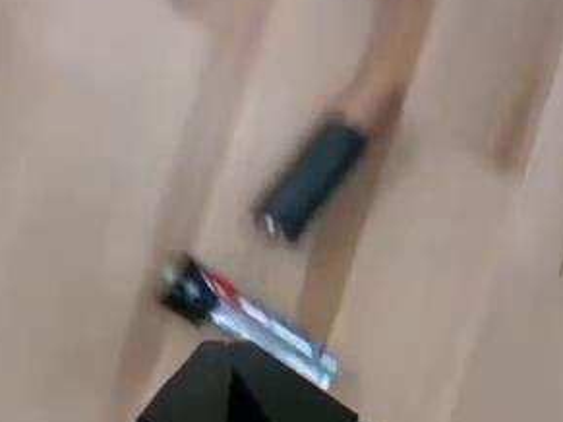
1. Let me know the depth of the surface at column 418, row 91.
It's roughly 17.7 cm from the lens.
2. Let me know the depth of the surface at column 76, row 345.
It's roughly 14.0 cm from the lens.
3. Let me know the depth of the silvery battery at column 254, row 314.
It's roughly 15.5 cm from the lens.
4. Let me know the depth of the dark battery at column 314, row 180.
It's roughly 15.4 cm from the lens.
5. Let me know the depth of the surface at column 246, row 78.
It's roughly 15.9 cm from the lens.
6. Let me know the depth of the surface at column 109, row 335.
It's roughly 14.3 cm from the lens.
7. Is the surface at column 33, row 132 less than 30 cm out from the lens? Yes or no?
yes
